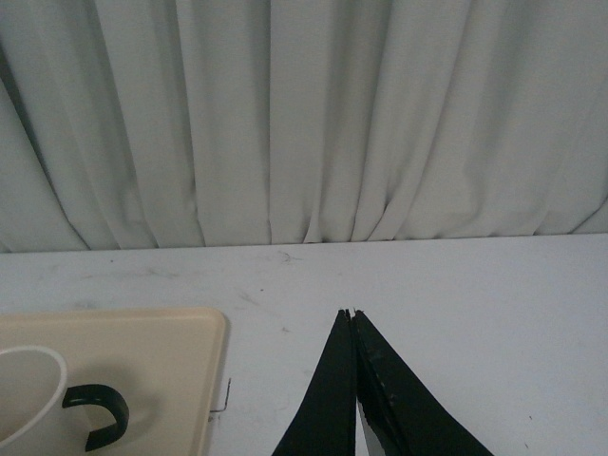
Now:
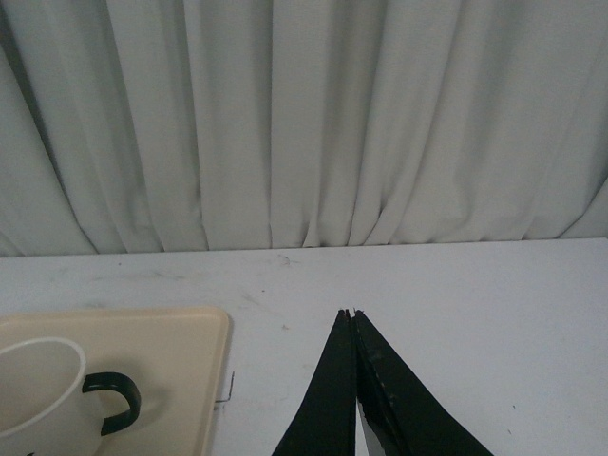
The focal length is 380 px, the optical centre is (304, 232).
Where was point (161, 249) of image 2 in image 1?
[156, 245]
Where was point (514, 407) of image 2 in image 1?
[530, 417]
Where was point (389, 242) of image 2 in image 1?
[395, 238]
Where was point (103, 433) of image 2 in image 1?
[87, 449]
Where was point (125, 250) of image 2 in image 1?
[118, 246]
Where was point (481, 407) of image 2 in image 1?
[494, 417]
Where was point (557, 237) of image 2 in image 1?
[570, 232]
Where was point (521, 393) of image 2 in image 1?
[537, 403]
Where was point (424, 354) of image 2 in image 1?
[432, 359]
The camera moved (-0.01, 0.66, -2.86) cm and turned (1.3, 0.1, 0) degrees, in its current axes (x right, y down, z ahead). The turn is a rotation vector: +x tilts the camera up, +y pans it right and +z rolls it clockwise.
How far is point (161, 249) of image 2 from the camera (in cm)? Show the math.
Match in image 1: (156, 245)
Lens distortion: small
Corrected for the turn = (156, 245) rotated by (-1.3, -0.1, 0) degrees = (155, 254)
Shift in x = 155 - 161 = -6 px, too small to triangulate
Depth ≈ 60.5 cm
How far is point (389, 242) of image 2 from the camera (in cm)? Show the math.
Match in image 1: (395, 238)
Lens distortion: small
Corrected for the turn = (395, 238) rotated by (-1.3, -0.1, 0) degrees = (394, 247)
Shift in x = 394 - 389 = 5 px, too small to triangulate
Depth ≈ 62.6 cm
